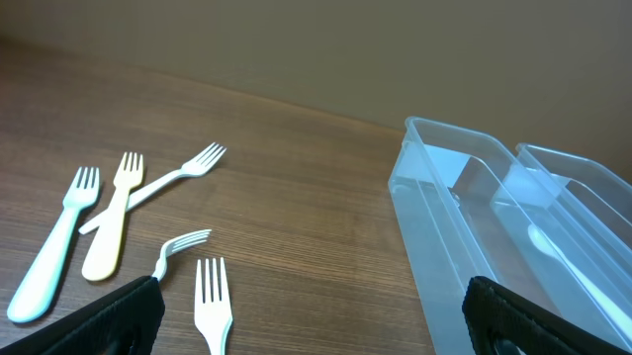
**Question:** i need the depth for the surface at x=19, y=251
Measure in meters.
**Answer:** About 0.245 meters

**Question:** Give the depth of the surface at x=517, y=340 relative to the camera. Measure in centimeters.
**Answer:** About 7.2 centimeters

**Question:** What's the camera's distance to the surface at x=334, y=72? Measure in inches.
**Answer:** About 22.5 inches

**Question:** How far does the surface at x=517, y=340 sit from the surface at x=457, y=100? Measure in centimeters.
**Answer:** About 58.9 centimeters

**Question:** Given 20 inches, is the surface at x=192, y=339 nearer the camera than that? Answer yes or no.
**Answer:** Yes

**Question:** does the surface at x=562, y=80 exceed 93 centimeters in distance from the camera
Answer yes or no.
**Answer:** No

